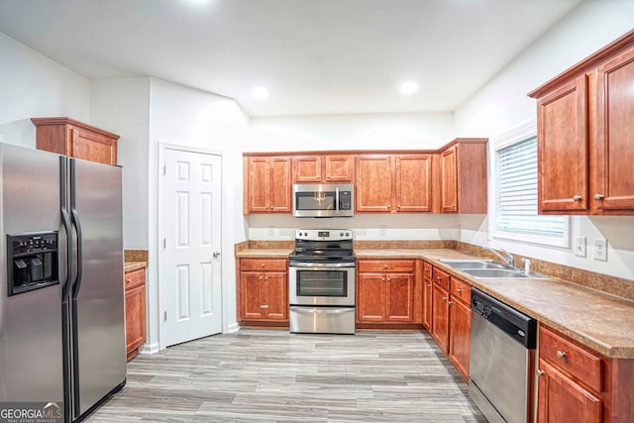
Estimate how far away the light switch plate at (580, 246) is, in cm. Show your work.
Endpoints: (580, 237), (580, 257)
True span ≈ 14.0 cm
Span in the image = 257 - 237 = 20 px
Focal length ≈ 300 px
Distance = focal length · true span / span in the image = 300 · 14.0 / 20 = 210.0 cm
